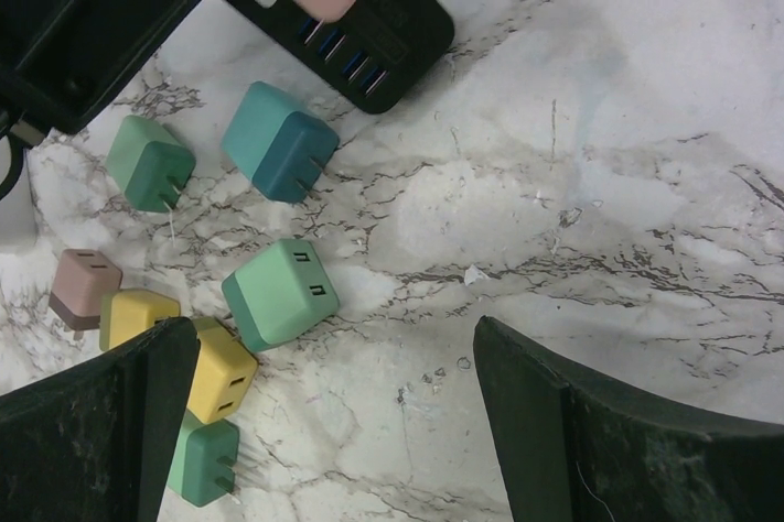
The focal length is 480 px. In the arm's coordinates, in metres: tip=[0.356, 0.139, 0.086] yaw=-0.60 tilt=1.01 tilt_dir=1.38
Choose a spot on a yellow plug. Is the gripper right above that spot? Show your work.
Yellow plug: at (225, 369)
Spot straight below the gripper: (427, 312)
Offset right in the picture ~ -0.104 m
Offset up in the picture ~ -0.031 m
Picture right, in the arm's axes = (cos(yaw), sin(yaw)) = (cos(-0.60), sin(-0.60)) = (0.825, -0.565)
Picture up, in the arm's axes = (-sin(yaw), cos(yaw)) = (0.565, 0.825)
Move = offset right * picture right + offset up * picture up = -0.104 * (0.825, -0.565) + (-0.031) * (0.565, 0.825) = (-0.103, 0.033) m
New position = tip + move = (0.356, 0.139) + (-0.103, 0.033) = (0.253, 0.172) m
Length of the move = sqrt((-0.103)**2 + 0.033**2) = 0.108 m
Lined up (within 0.02 m)? 0.108 >= 0.02, so no
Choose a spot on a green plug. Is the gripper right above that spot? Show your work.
Green plug: at (150, 162)
Spot straight below the gripper: (427, 312)
Offset right in the picture ~ -0.152 m
Offset up in the picture ~ 0.081 m
Picture right, in the arm's axes = (cos(yaw), sin(yaw)) = (cos(-0.60), sin(-0.60)) = (0.825, -0.565)
Picture up, in the arm's axes = (-sin(yaw), cos(yaw)) = (0.565, 0.825)
Move = offset right * picture right + offset up * picture up = -0.152 * (0.825, -0.565) + 0.081 * (0.565, 0.825) = (-0.080, 0.153) m
New position = tip + move = (0.356, 0.139) + (-0.080, 0.153) = (0.276, 0.292) m
Length of the move = sqrt((-0.080)**2 + 0.153**2) = 0.173 m
Lined up (within 0.02 m)? 0.173 >= 0.02, so no
